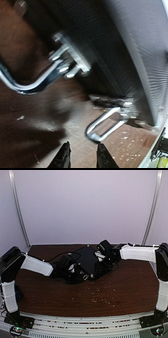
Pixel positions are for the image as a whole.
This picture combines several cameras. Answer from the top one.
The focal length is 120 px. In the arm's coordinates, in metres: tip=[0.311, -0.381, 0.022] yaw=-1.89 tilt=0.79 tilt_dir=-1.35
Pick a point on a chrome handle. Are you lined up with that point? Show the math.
Chrome handle: pixel (20, 88)
Where the gripper would land if it went straight down: (71, 141)
Gap right in the picture ≈ -0.046 m
Gap up in the picture ≈ 0.053 m
Picture right, in the arm's axes = (cos(yaw), sin(yaw)) = (cos(-1.89), sin(-1.89)) = (-0.314, -0.949)
Picture up, in the arm's axes = (-sin(yaw), cos(yaw)) = (0.949, -0.314)
Move = gap right × picture right + gap up × picture up = -0.046 × (-0.314, -0.949) + 0.053 × (0.949, -0.314) = (0.065, 0.027) m
Target = tip + move = (0.311, -0.381) + (0.065, 0.027) = (0.376, -0.354) m
Distance to move = √(0.065² + 0.027²) = 0.070 m
Lined up (within 0.02 m)? 0.070 ≥ 0.02, so no
